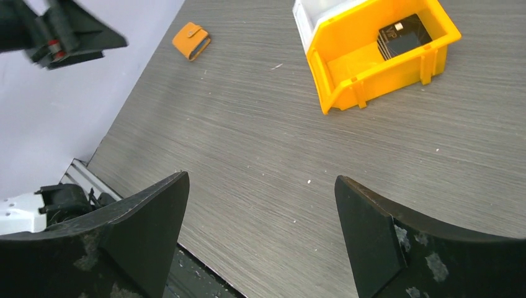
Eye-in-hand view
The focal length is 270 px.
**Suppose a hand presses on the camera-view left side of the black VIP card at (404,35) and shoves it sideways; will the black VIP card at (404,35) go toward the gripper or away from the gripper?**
away from the gripper

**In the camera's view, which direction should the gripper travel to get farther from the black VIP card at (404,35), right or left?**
left

